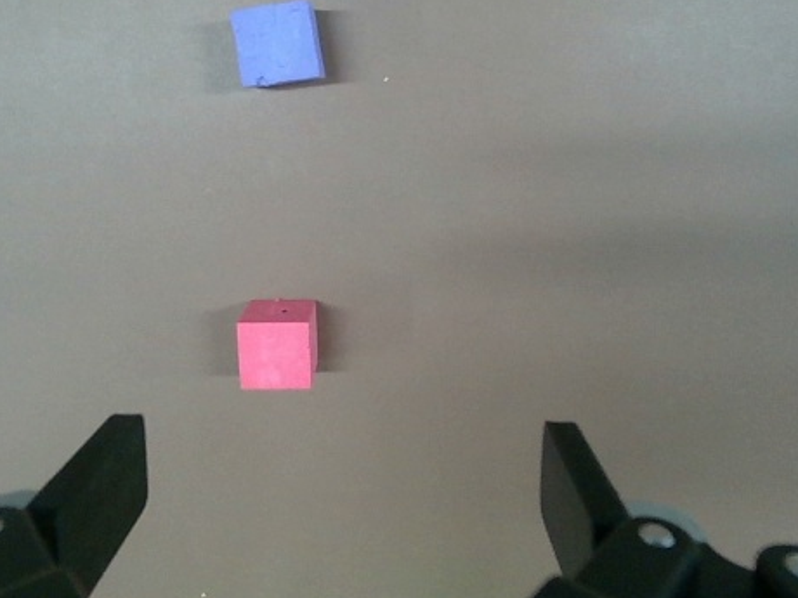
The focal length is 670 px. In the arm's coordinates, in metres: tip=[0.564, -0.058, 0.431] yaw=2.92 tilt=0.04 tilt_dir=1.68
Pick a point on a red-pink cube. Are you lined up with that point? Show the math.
Red-pink cube: pixel (274, 328)
Where the gripper would land: (369, 213)
Error right in the picture ≈ -0.080 m
Error up in the picture ≈ -0.088 m
Picture right, in the arm's axes = (cos(yaw), sin(yaw)) = (cos(2.92), sin(2.92)) = (-0.976, 0.220)
Picture up, in the arm's axes = (-sin(yaw), cos(yaw)) = (-0.220, -0.976)
Move = error right · picture right + error up · picture up = -0.080 · (-0.976, 0.220) + (-0.088) · (-0.220, -0.976) = (0.097, 0.068) m
Goal = tip + move = (0.564, -0.058) + (0.097, 0.068) = (0.661, 0.010) m
Distance to move = √(0.097² + 0.068²) = 0.118 m
Lined up (within 0.02 m)? 0.118 ≥ 0.02, so no
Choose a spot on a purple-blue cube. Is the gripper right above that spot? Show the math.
Purple-blue cube: pixel (274, 33)
Where the gripper would land: (369, 213)
Error right in the picture ≈ -0.067 m
Error up in the picture ≈ 0.148 m
Picture right, in the arm's axes = (cos(yaw), sin(yaw)) = (cos(2.92), sin(2.92)) = (-0.976, 0.220)
Picture up, in the arm's axes = (-sin(yaw), cos(yaw)) = (-0.220, -0.976)
Move = error right · picture right + error up · picture up = -0.067 · (-0.976, 0.220) + 0.148 · (-0.220, -0.976) = (0.033, -0.159) m
Goal = tip + move = (0.564, -0.058) + (0.033, -0.159) = (0.597, -0.217) m
Distance to move = √(0.033² + (-0.159)²) = 0.162 m
Lined up (within 0.02 m)? 0.162 ≥ 0.02, so no
